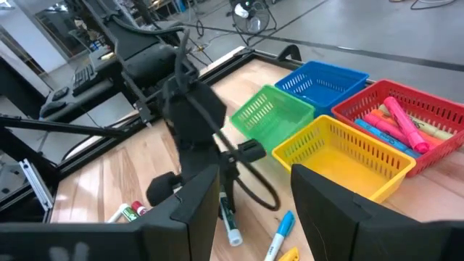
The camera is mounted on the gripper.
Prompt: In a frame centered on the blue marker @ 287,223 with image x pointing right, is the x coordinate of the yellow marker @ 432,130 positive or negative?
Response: positive

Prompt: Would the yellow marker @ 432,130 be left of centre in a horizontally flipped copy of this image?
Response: yes

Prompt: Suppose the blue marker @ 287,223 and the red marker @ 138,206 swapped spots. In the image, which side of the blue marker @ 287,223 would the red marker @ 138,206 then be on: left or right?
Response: right

